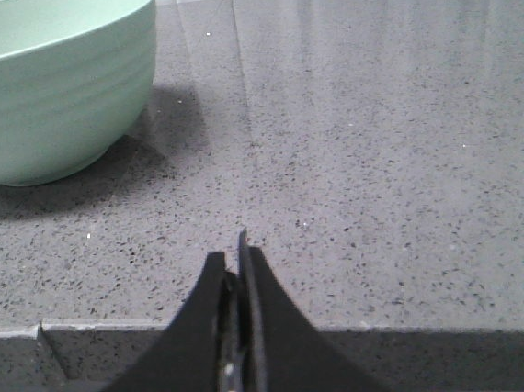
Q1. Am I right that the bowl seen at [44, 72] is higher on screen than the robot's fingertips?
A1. Yes.

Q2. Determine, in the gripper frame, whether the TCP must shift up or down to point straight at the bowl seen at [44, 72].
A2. The gripper should go up.

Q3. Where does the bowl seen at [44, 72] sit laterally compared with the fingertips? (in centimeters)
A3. 9 cm left, more or less.

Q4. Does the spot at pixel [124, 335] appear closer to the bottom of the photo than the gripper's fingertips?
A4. Yes.

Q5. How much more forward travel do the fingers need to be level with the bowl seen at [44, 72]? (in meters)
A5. Roughly 0.12 m.

